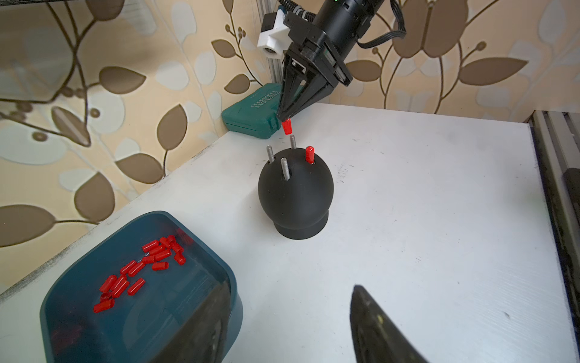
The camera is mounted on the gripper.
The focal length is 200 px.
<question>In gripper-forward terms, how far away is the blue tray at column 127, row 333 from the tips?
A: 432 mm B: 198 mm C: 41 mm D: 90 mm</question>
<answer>D</answer>
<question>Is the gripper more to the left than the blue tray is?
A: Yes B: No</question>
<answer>B</answer>
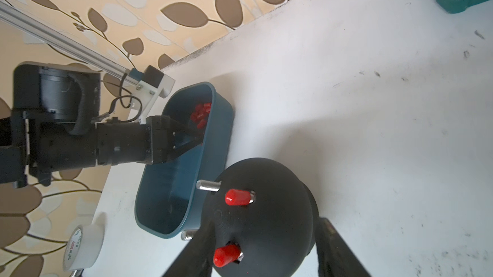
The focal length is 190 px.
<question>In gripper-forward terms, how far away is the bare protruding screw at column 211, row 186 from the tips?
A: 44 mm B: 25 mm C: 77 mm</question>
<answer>C</answer>
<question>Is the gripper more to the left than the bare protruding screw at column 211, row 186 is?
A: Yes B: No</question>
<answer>B</answer>
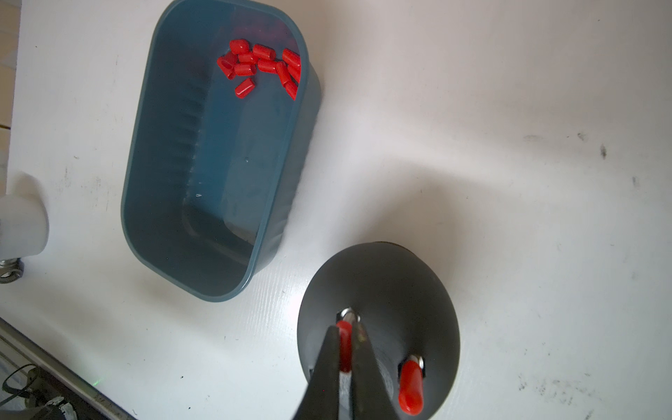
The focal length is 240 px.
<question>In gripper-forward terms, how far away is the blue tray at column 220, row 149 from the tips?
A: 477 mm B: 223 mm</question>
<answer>B</answer>
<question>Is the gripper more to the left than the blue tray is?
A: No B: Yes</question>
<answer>A</answer>
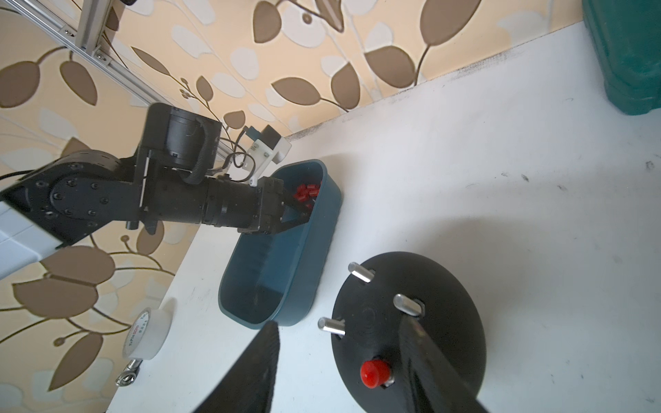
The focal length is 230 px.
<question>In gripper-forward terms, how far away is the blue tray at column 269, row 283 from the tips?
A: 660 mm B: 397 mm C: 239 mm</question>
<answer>C</answer>
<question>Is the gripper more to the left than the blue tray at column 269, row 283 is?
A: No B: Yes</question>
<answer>A</answer>
